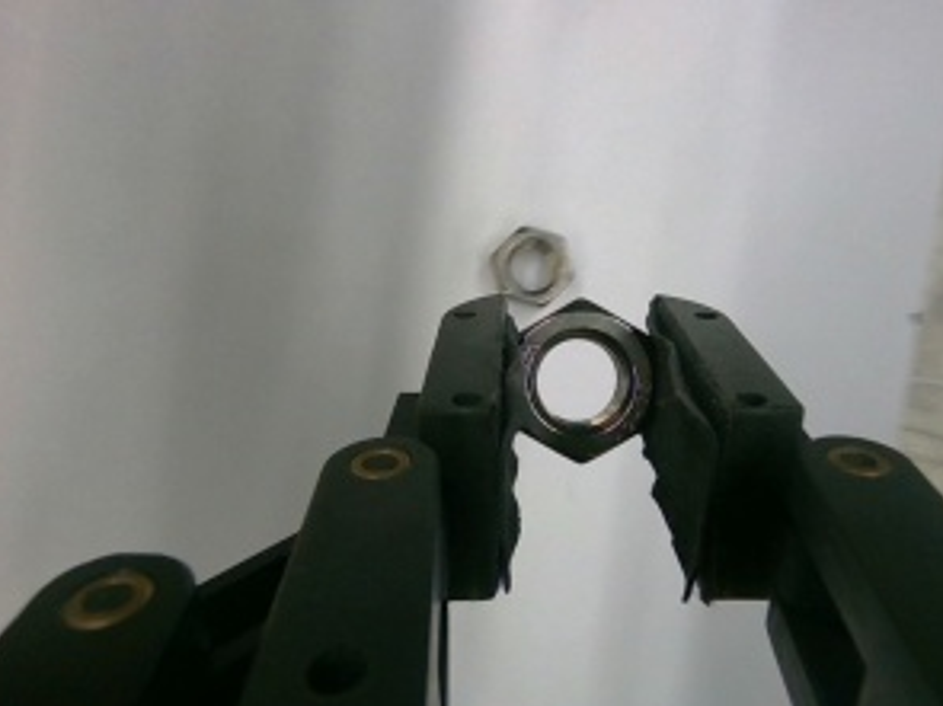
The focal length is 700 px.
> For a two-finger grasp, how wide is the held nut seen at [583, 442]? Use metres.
Approx. 0.021 m.
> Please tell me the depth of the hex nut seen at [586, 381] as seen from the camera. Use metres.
Approx. 0.211 m.
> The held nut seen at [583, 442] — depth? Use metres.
Approx. 0.102 m.
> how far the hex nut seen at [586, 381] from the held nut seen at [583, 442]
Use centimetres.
Approx. 10.9 cm.
